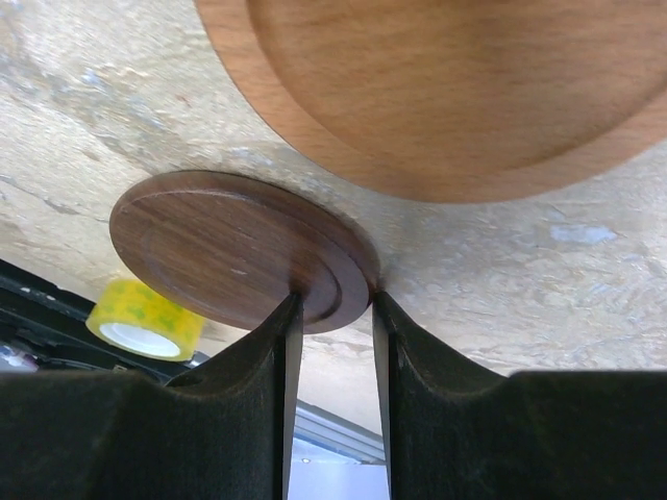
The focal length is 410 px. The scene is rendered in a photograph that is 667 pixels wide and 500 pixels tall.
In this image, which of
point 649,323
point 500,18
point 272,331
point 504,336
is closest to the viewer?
point 500,18

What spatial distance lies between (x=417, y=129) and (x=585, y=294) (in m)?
0.088

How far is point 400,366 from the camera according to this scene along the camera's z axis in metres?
0.081

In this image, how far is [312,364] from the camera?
0.225 meters

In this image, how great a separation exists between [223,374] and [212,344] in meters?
0.159

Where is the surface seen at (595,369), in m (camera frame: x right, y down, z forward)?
(0.109, 0.049, 0.174)

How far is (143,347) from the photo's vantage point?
191mm

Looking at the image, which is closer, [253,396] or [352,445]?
[253,396]

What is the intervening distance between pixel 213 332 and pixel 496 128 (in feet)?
0.573

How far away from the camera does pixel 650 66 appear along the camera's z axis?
64mm

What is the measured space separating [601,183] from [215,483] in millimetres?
98

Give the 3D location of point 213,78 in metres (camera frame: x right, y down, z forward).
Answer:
(-0.027, -0.037, 0.086)

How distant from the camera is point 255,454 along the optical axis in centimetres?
6.7

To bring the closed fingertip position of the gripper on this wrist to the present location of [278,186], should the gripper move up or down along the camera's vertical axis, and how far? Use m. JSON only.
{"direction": "up", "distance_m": 0.034}

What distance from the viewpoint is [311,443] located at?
0.399 m

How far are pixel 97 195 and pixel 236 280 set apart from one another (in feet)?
0.169

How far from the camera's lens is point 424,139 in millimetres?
82

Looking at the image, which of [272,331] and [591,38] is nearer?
[591,38]

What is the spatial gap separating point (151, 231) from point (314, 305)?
0.198ft

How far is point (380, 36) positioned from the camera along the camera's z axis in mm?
67

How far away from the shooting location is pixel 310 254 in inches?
4.92

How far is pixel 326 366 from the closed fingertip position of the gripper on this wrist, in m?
0.086

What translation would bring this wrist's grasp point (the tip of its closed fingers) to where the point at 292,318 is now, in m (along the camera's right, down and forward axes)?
(-0.013, 0.002, -0.032)

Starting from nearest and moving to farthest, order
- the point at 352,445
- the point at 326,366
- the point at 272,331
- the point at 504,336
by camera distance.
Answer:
the point at 272,331, the point at 504,336, the point at 326,366, the point at 352,445

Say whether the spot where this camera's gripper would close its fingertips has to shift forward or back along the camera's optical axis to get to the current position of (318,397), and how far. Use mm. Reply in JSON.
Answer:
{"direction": "forward", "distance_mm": 130}

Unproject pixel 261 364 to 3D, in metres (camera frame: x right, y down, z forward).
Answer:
(-0.016, 0.022, 0.083)
